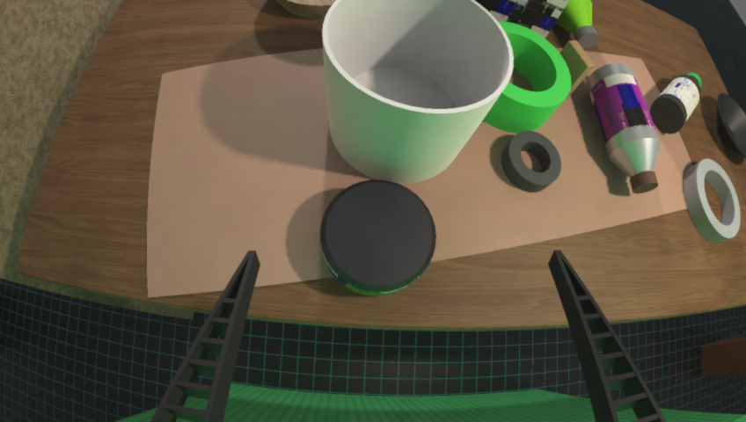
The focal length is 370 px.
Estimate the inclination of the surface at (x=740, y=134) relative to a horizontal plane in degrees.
42
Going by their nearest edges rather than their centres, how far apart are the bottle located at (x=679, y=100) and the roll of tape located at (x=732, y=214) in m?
0.050
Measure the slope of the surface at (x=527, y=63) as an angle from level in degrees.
90
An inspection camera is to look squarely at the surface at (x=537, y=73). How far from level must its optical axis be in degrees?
0
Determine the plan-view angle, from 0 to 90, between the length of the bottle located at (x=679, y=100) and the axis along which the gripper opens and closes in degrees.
36
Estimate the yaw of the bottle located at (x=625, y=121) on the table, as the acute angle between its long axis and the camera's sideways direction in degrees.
89
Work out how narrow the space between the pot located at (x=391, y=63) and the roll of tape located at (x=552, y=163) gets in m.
0.040
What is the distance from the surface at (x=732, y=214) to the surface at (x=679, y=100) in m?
0.171
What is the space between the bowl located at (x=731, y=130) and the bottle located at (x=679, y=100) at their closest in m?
0.036
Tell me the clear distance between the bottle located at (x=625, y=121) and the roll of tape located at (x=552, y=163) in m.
0.069
